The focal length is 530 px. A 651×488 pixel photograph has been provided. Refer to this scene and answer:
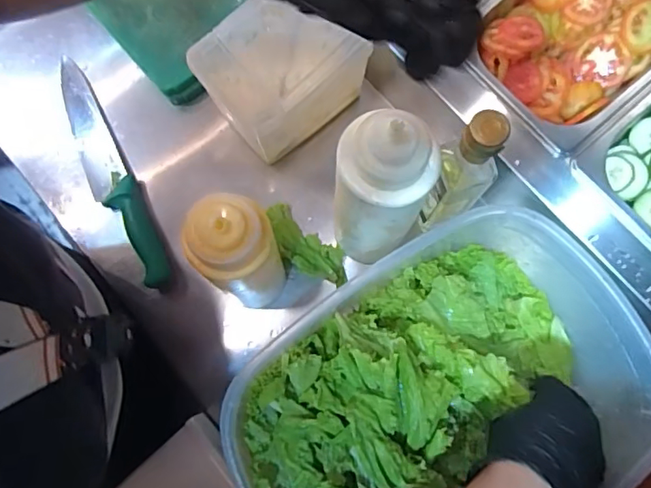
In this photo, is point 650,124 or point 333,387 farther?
point 650,124

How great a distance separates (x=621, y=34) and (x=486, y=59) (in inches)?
5.28

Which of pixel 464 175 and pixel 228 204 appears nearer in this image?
pixel 228 204

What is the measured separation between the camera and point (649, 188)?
0.517 metres

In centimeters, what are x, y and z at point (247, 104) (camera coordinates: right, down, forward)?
(-7.9, -14.2, 53.2)

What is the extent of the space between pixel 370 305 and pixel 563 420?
200 millimetres

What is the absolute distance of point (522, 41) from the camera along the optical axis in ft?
1.712

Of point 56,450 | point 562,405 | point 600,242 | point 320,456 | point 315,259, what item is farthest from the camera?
point 315,259

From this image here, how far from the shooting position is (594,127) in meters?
0.507

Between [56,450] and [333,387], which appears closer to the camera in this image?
[56,450]

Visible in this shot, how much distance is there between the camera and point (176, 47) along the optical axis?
617 millimetres

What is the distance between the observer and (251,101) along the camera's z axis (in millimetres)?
530

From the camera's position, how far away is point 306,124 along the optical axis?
0.583 meters

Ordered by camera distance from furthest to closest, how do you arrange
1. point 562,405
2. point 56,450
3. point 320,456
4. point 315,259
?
point 315,259 → point 320,456 → point 562,405 → point 56,450

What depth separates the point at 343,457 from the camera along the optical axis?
1.418ft

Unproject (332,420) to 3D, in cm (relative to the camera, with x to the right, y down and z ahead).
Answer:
(0.5, 14.3, 42.5)

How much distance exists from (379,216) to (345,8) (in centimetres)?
22.5

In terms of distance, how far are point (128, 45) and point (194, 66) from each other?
148 millimetres

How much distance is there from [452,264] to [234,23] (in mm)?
332

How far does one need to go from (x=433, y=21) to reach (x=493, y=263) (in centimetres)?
35.8

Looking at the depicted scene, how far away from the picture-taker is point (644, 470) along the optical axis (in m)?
0.411

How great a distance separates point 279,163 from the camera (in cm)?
62.3

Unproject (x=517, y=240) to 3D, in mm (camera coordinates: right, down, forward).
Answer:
(180, -3, 492)
